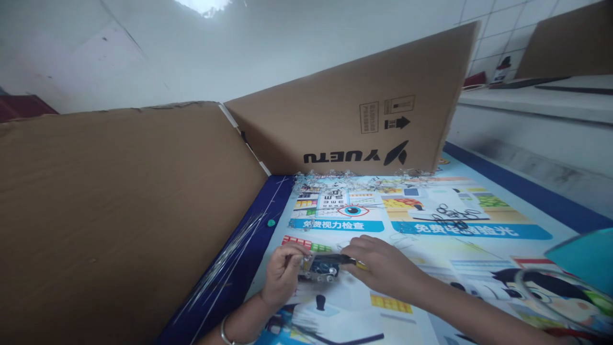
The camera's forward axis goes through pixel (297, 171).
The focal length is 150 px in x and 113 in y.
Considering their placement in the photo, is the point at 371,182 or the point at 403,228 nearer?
the point at 403,228

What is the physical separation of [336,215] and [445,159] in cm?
51.4

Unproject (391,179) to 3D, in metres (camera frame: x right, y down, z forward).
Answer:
(0.304, 0.035, 0.488)

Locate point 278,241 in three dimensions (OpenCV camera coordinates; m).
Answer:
(-0.051, 0.250, 0.406)

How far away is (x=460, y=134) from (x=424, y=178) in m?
0.53

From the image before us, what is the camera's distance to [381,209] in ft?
1.39

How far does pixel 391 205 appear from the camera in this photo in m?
0.43

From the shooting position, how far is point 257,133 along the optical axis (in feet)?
1.98

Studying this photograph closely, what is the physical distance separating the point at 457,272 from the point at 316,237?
0.26m

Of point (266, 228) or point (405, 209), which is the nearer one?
point (405, 209)

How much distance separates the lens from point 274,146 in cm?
62.5

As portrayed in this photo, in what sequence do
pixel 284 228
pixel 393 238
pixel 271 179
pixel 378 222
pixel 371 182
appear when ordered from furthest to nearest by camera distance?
pixel 271 179 > pixel 371 182 > pixel 284 228 > pixel 378 222 > pixel 393 238

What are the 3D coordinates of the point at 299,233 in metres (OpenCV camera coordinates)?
(0.005, 0.227, 0.413)

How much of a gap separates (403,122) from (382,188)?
10.31 inches

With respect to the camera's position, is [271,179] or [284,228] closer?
[284,228]

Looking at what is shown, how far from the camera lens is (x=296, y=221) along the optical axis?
45.4 centimetres

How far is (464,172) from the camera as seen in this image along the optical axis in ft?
1.57

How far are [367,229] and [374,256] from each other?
17.8 centimetres

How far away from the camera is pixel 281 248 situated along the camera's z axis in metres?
0.25

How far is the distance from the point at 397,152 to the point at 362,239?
0.38 m

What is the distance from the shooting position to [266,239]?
1.439 ft

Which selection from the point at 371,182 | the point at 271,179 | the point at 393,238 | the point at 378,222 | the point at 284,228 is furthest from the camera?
the point at 271,179

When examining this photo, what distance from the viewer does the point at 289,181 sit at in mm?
698
